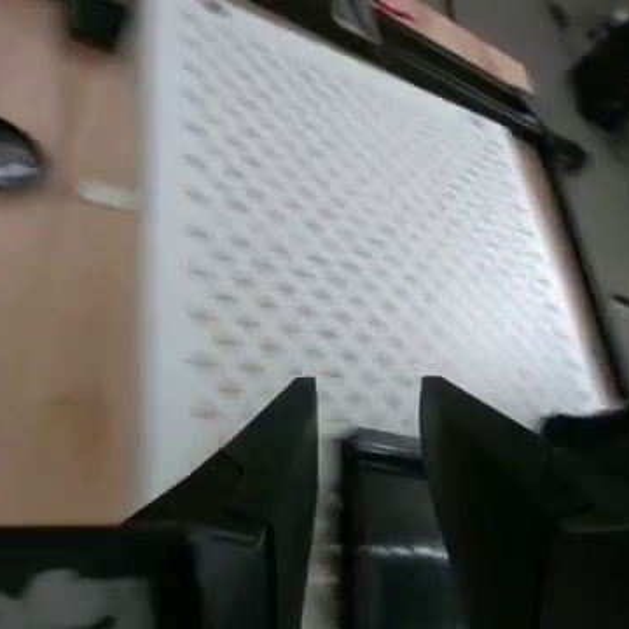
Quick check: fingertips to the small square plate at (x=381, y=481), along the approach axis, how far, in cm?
Looks like 4.8 cm.
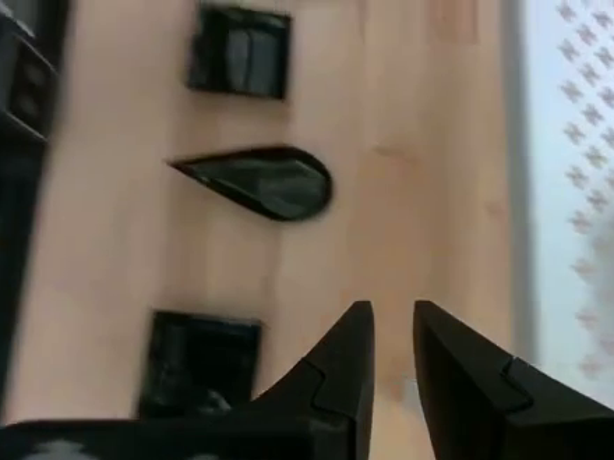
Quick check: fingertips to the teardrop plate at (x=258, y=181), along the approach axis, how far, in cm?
Looks like 17.5 cm.
